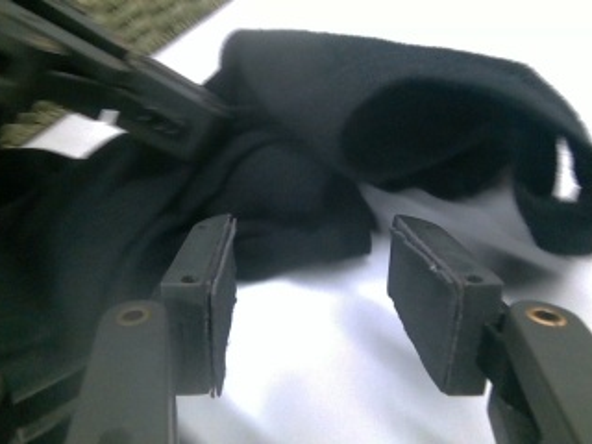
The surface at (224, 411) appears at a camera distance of 12.5 centimetres.
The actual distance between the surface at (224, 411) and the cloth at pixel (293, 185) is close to 7.6 centimetres.
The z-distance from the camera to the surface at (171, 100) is 13.9 centimetres.
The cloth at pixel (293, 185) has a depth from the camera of 13.6 centimetres.
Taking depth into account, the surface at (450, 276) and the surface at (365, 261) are 6.8 centimetres apart.
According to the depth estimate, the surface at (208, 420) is 12.4 centimetres from the camera.
